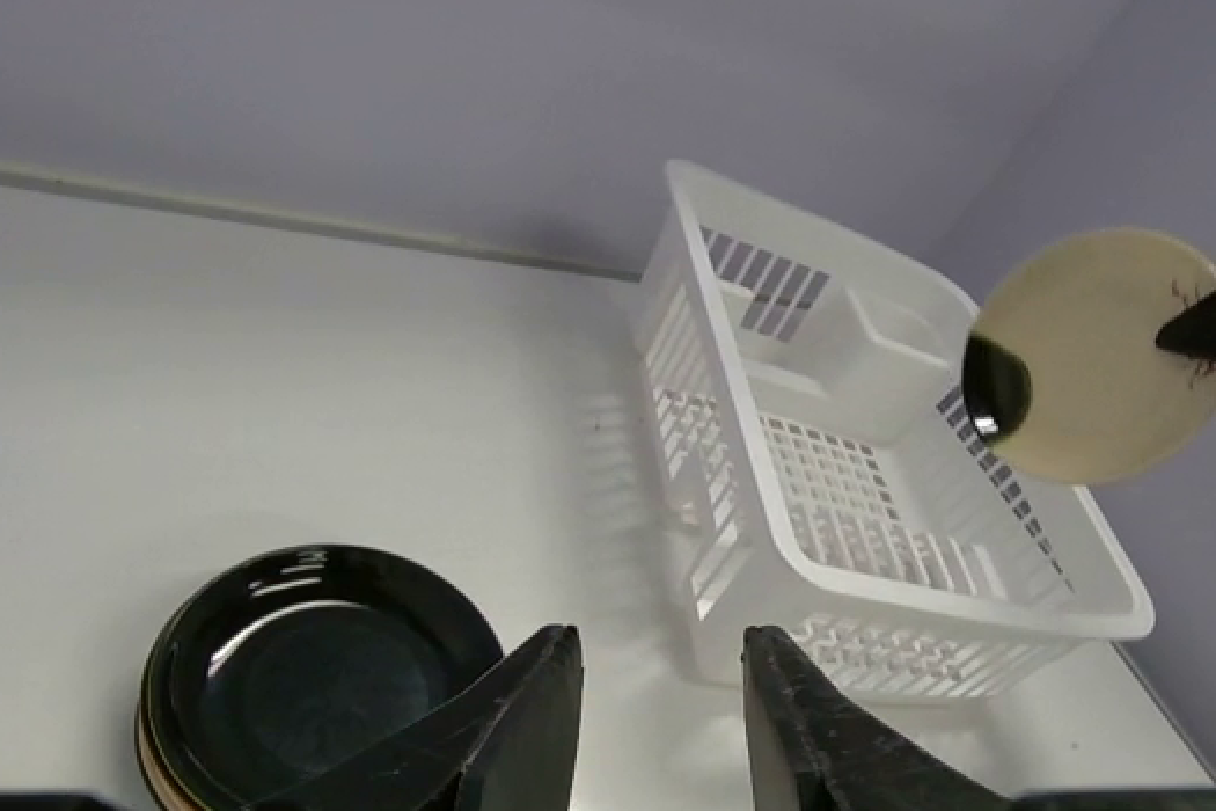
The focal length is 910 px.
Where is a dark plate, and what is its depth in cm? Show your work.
Position in the image: (313, 649)
Opposite edges: (144, 736), (449, 584)
Size in the image = sqrt((449 - 144)^2 + (736 - 584)^2) = 341 px
Real size: about 14.7 cm
Distance = focal length * real size / size in the image = 910 * 14.7 / 341 = 39.2 cm
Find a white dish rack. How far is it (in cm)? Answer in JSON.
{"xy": [851, 517], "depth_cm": 73.3}
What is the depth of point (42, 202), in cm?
56.4
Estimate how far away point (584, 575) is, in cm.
57.4
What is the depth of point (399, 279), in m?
0.683
